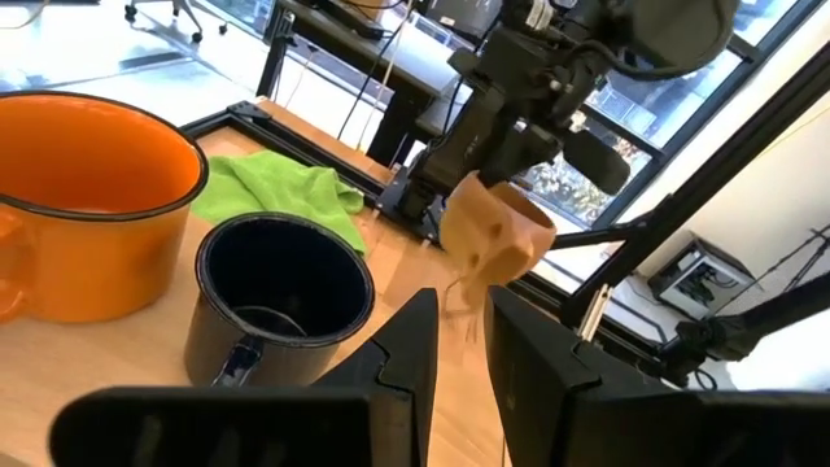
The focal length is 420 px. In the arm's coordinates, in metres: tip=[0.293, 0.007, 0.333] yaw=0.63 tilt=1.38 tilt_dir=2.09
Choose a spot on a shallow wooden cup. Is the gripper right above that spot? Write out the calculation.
Shallow wooden cup: at (499, 234)
Where the gripper would land: below the picture
Error right in the picture ≈ 0.116 m
Error up in the picture ≈ 0.240 m
Picture right, in the arm's axes = (cos(yaw), sin(yaw)) = (cos(0.63), sin(0.63)) = (0.808, 0.589)
Picture up, in the arm's axes = (-sin(yaw), cos(yaw)) = (-0.589, 0.808)
Move = error right · picture right + error up · picture up = 0.116 · (0.808, 0.589) + 0.240 · (-0.589, 0.808) = (-0.048, 0.262) m
New position = tip + move = (0.293, 0.007) + (-0.048, 0.262) = (0.245, 0.269) m
Distance to move = √((-0.048)² + 0.262²) = 0.266 m
Lined up (within 0.02 m)? 0.266 ≥ 0.02, so no
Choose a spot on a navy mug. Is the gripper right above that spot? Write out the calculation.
Navy mug: at (279, 305)
Where the gripper would land: below the picture
Error right in the picture ≈ -0.034 m
Error up in the picture ≈ 0.157 m
Picture right, in the arm's axes = (cos(yaw), sin(yaw)) = (cos(0.63), sin(0.63)) = (0.808, 0.589)
Picture up, in the arm's axes = (-sin(yaw), cos(yaw)) = (-0.589, 0.808)
Move = error right · picture right + error up · picture up = -0.034 · (0.808, 0.589) + 0.157 · (-0.589, 0.808) = (-0.120, 0.107) m
New position = tip + move = (0.293, 0.007) + (-0.120, 0.107) = (0.173, 0.114) m
Distance to move = √((-0.120)² + 0.107²) = 0.161 m
Lined up (within 0.02 m)? 0.161 ≥ 0.02, so no
